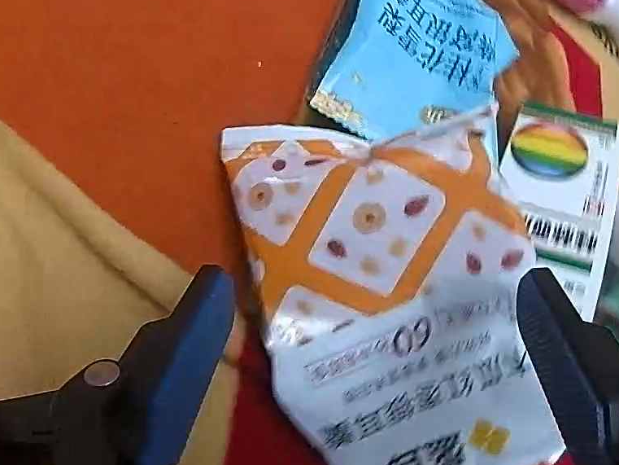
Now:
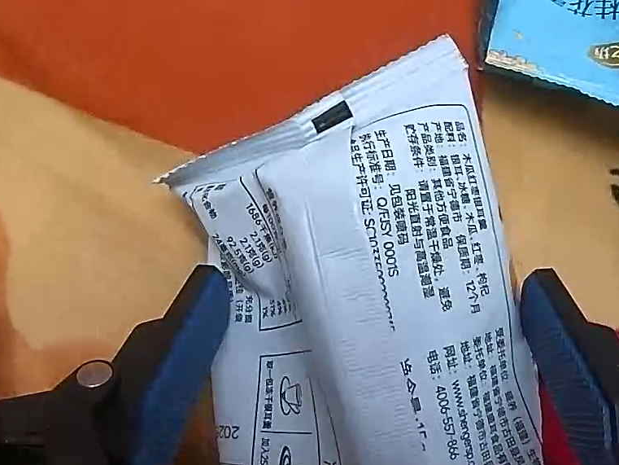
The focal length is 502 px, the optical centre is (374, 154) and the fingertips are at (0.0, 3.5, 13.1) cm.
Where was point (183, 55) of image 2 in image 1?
[22, 9]
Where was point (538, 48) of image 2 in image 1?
[369, 96]
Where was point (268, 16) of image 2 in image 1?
out of view
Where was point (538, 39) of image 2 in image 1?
[373, 86]
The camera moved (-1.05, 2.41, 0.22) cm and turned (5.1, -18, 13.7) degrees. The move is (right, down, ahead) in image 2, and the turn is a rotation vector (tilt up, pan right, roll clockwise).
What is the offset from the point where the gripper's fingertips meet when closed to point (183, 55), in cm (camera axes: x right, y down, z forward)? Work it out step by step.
Match in image 1: (22, 9)
Lens distortion: noticeable, but triangulation still works here
With the camera's turn undone = (22, 9) rotated by (-5.1, 18, -13.7) degrees = (208, 130)
Shift in y = 130 − 55 = 75 px
Pixels from centre = 130 − 154 = -24 px
Depth = (focal length × move down − pixels from centre × move ahead) ÷ shift = (502 × 2.41 − (-24) × 0.22) ÷ 75 = (1209.82 − (-5.28)) ÷ 75 = 1215.1 ÷ 75 = 16.2 cm
Right of the camera ≈ -6.6 cm
Down from the camera ≈ -3.4 cm
From the fingertips = (right, down, depth) − fingertips = (-6.6, -3.4, 16.2) − (0.0, 3.5, 13.1) = (-6.6, -6.9, 3.1) cm
Would the fingertips close on that exact spot? no
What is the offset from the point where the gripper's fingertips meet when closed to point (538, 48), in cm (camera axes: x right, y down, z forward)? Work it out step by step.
Match in image 1: (369, 96)
Lens distortion: too large to triangulate
Depth ≈ 16.7 cm
Right of the camera ≈ 5.7 cm
Down from the camera ≈ -3.7 cm
From the fingertips = (right, down, depth) − fingertips = (5.7, -3.7, 16.7) − (0.0, 3.5, 13.1) = (5.7, -7.2, 3.6) cm
Would the fingertips close on that exact spot? no
